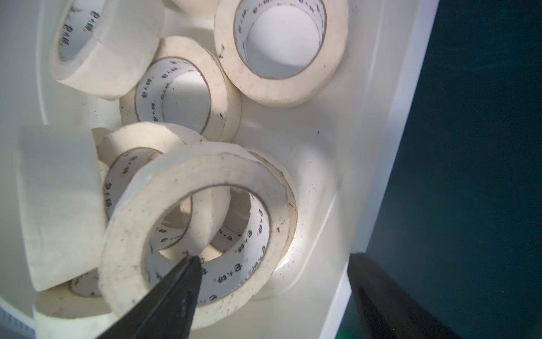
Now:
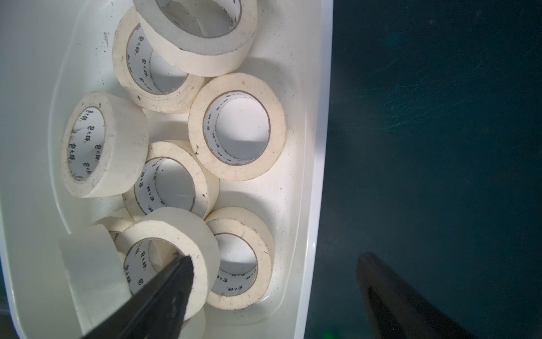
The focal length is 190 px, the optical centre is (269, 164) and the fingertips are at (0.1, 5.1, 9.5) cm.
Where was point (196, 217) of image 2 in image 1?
[208, 140]
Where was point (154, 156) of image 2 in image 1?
[166, 54]
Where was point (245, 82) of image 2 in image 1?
out of view
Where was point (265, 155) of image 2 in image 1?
[311, 69]
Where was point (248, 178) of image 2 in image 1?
[284, 98]
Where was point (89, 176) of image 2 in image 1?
[78, 54]
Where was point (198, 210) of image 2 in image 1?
[211, 135]
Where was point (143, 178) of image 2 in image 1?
[149, 88]
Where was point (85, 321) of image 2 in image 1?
[30, 227]
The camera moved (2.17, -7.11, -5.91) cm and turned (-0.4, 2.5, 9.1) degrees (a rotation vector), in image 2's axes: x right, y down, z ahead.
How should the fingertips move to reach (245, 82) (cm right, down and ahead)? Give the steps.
In image 1: out of view, so can't triangulate
Depth ≈ 21.6 cm
Right of the camera ≈ -2.7 cm
Down from the camera ≈ -8.6 cm
Offset = (right, down, depth) - fingertips = (-2.7, -8.6, 21.6) - (0.1, 5.1, 9.5) = (-2.8, -13.7, 12.1) cm
Is that point where the fingertips would close? no
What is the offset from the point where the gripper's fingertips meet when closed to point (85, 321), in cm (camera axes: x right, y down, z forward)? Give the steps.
In image 1: (30, 227)
Lens distortion: small
Corrected for the turn = (30, 227) rotated by (0.4, -2.5, -9.1) degrees = (22, 269)
Shift in x = 22 - 85 = -63 px
Pixels from centre = 22 - 269 = -247 px
Depth = (focal length × move right - pixels from centre × move ahead) / shift = (190 × 2.17 - (-247) × (-5.91)) / (-63) = (412.3 - 1459.77) / (-63) = -1047.47 / (-63) = 16.6 cm
Right of the camera ≈ -16.1 cm
Down from the camera ≈ 12.8 cm
Offset = (right, down, depth) - fingertips = (-16.1, 12.8, 16.6) - (0.1, 5.1, 9.5) = (-16.2, 7.7, 7.1) cm
Is that point where the fingertips would close? no
